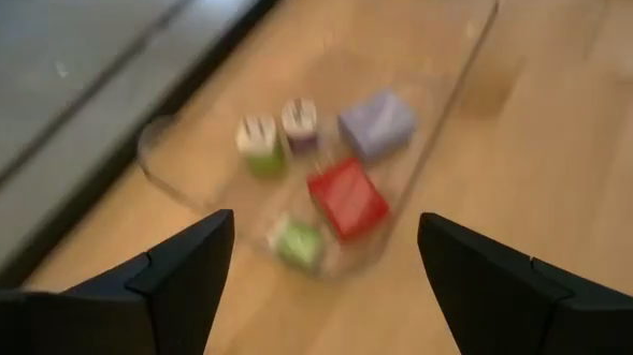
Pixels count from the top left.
fingertips to the tray at 450,76 under 60 cm? Answer yes or no. yes
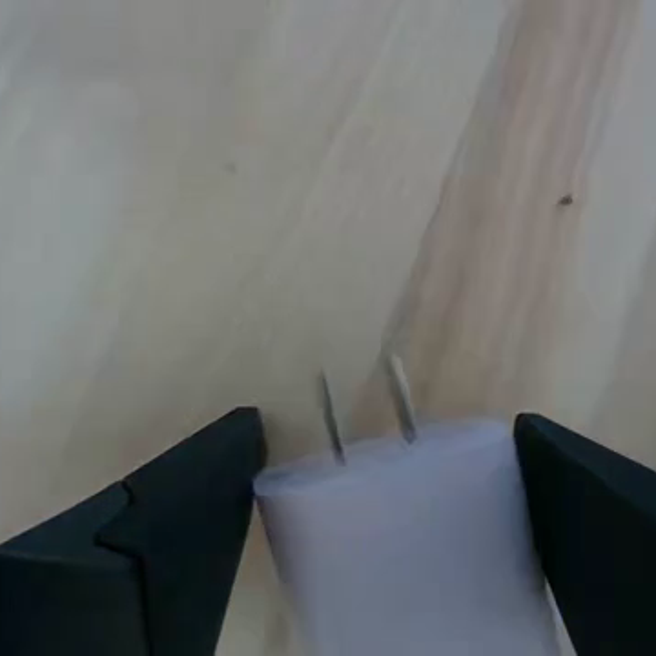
fingertips to the pale pink block at 405,520 under 4 cm? Answer yes or no. yes
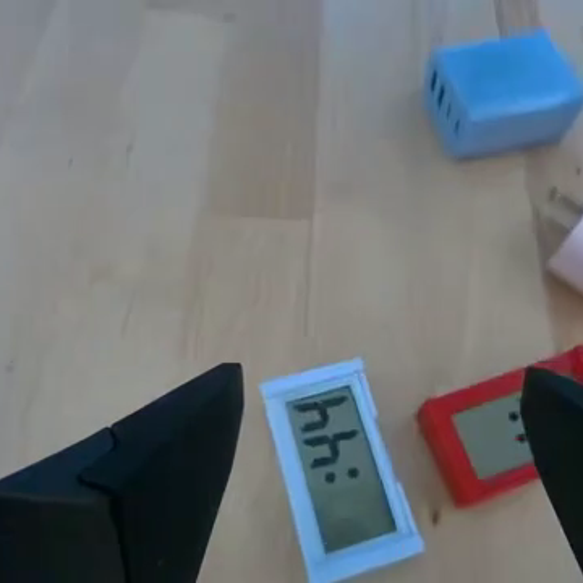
fingertips to the small display under 13 cm? Answer yes or no. yes
